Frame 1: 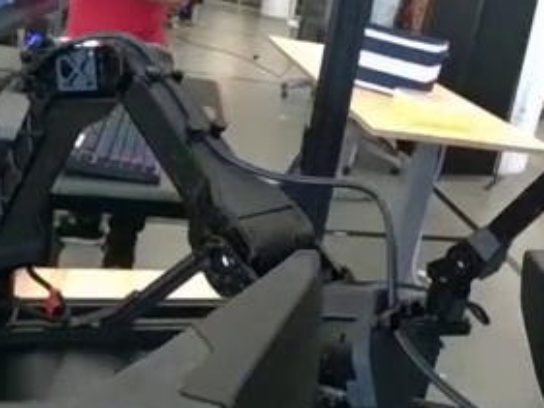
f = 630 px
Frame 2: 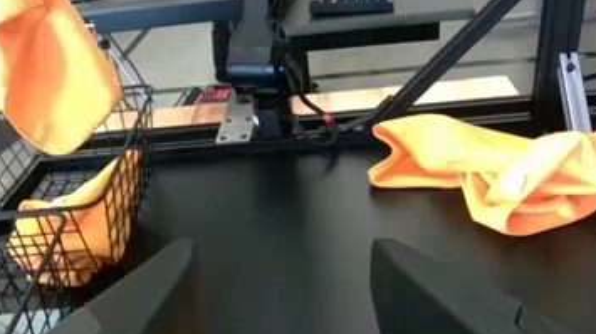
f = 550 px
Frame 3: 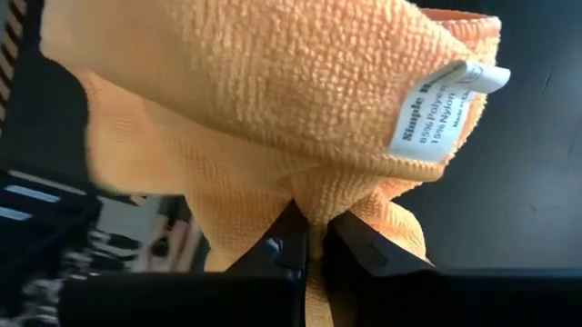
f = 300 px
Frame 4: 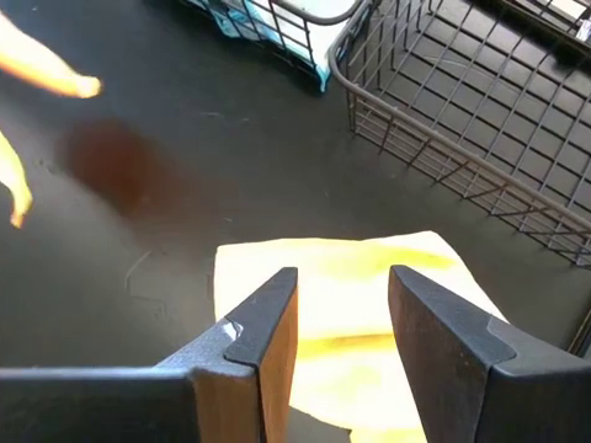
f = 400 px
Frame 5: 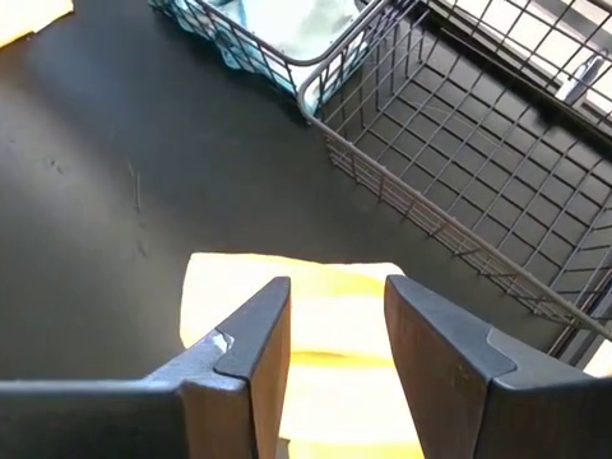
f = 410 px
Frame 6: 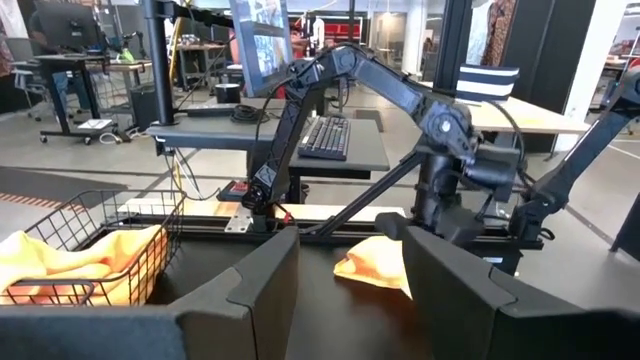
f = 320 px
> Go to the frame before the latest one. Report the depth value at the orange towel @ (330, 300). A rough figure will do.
Roughly 36 cm from the viewpoint.
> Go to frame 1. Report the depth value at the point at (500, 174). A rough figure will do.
Depth: 457 cm.
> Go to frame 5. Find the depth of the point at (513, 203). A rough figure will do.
Looks like 40 cm.
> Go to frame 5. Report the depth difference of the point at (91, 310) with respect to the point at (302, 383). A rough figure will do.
It's 5 cm farther away.
